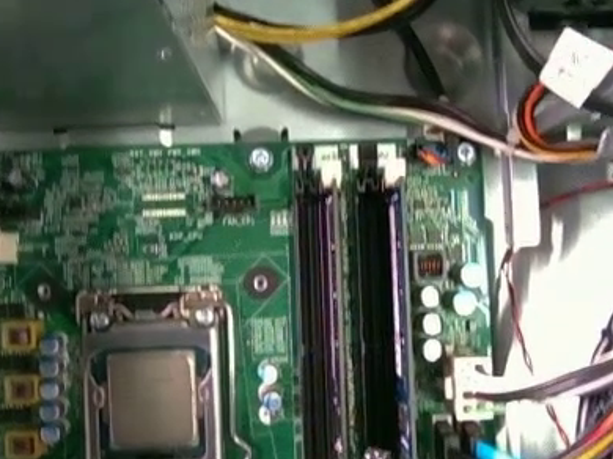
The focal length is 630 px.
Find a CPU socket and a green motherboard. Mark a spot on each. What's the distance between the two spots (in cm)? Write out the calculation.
CPU socket: pixel (153, 404), depth ≈ 20.9 cm
Green motherboard: pixel (131, 209), depth ≈ 21.8 cm
Gap in the image plane ≈ 6.7 cm
Depth gap = 21.8 − 20.9 = 0.9 cm
Distance = √(gap in the image plane² + depth gap²) = √(6.7² + 0.9²) = 6.8 cm
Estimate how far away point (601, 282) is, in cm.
23.7
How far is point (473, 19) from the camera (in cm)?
23.4
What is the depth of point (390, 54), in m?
0.233
